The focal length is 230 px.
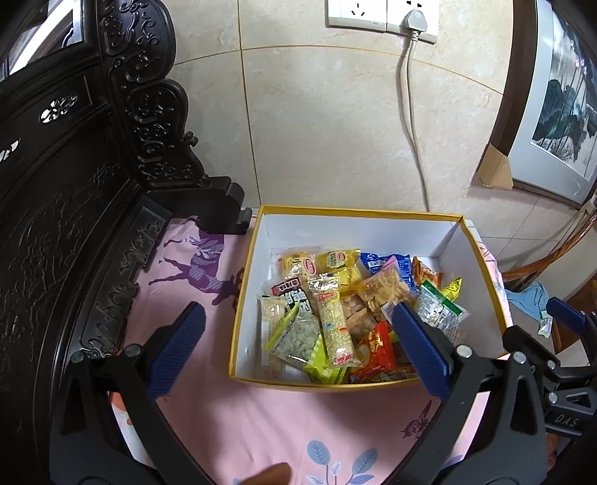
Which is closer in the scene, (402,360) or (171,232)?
(402,360)

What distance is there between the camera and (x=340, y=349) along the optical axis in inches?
9.48

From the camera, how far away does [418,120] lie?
325 millimetres

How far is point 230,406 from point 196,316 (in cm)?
24.0

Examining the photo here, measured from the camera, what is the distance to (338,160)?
1.333 feet

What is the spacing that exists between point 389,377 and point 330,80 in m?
0.431

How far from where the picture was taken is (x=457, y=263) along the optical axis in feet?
1.039

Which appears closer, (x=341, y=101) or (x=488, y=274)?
(x=488, y=274)

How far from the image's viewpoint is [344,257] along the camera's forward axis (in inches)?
13.07

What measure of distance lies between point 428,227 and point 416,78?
0.819 feet

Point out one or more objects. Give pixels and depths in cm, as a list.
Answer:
- long puffed-rice bar (334, 325): 25.8 cm
- red packet (375, 349): 23.1 cm

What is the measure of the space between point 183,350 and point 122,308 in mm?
288

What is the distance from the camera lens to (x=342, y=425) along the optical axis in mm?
225

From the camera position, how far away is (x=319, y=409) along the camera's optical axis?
0.242 meters

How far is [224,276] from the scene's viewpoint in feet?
1.258

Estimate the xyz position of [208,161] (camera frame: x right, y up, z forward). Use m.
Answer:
(-0.183, 0.152, 0.419)

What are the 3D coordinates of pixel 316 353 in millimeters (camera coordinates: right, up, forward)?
(21, -137, 245)

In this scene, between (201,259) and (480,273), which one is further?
(201,259)
